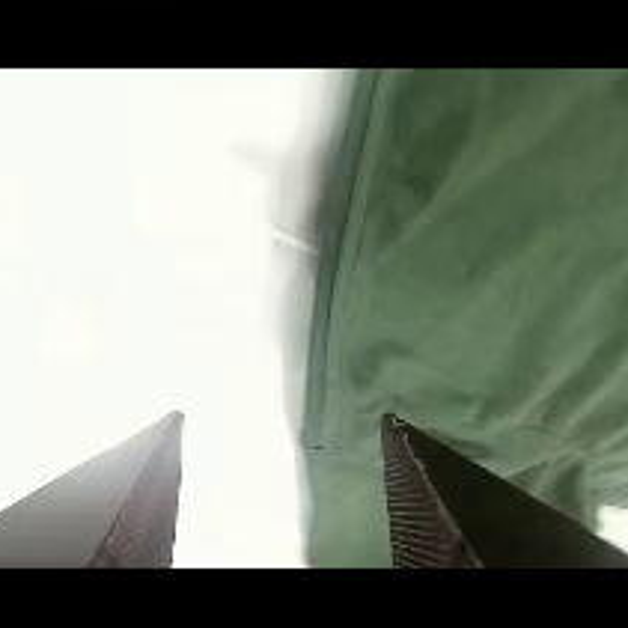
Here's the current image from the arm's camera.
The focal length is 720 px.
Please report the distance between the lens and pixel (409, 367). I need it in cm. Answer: It's roughly 24.9 centimetres from the lens.
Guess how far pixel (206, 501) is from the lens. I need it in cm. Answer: Pixel (206, 501) sits about 22.9 centimetres away.
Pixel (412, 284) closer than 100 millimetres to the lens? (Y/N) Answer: N
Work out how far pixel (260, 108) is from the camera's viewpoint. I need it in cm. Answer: Pixel (260, 108) sits about 16.8 centimetres away.
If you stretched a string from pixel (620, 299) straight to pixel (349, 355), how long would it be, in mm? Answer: Around 136 millimetres, point to point.
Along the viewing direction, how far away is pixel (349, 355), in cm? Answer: Its depth is about 23.0 centimetres.
